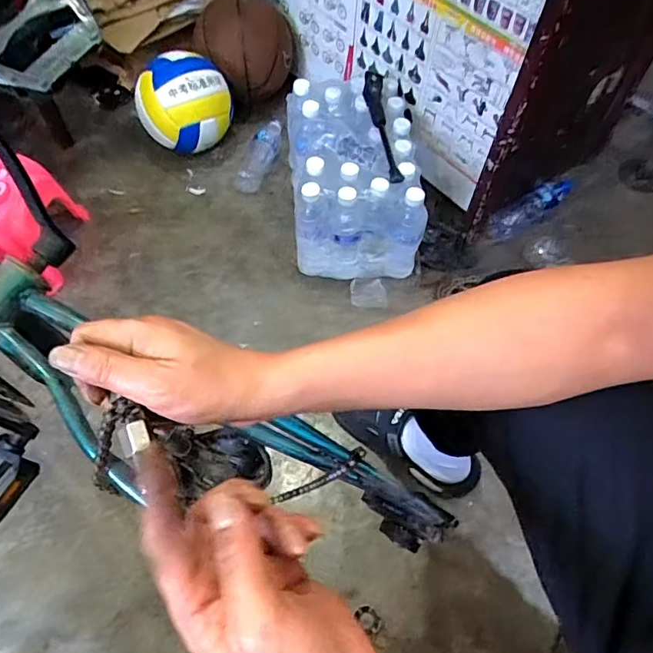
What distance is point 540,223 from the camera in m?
1.143

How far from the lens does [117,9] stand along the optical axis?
1.172 m

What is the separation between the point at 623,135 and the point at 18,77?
1.361 metres

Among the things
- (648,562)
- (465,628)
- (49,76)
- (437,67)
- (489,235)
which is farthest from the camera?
(489,235)

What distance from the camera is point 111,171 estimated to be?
3.844 feet

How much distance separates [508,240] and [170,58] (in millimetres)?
809

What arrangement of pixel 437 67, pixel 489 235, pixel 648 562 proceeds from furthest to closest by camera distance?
pixel 489 235 > pixel 437 67 > pixel 648 562

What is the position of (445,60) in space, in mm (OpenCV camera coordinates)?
(220, -491, 952)

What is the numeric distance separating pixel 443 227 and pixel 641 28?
0.478m

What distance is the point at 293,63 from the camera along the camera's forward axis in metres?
1.260

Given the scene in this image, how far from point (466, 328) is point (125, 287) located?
2.832 ft

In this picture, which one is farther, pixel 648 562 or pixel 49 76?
pixel 648 562

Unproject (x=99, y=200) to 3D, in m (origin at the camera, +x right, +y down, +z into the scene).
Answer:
(-0.497, -0.277, 1.135)

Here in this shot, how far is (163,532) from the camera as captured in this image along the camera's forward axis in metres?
0.280

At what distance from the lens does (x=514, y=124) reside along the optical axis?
845 millimetres

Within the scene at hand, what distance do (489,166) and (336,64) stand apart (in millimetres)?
515

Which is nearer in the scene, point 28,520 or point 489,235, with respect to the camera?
point 28,520

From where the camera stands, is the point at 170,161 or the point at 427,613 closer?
the point at 427,613

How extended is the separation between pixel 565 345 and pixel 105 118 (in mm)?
1289

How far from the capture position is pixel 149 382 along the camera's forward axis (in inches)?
12.21

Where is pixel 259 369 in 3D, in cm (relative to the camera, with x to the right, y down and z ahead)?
(-4.4, 2.7, 33.7)

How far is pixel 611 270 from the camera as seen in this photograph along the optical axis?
339 millimetres

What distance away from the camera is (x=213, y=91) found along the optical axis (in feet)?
3.557
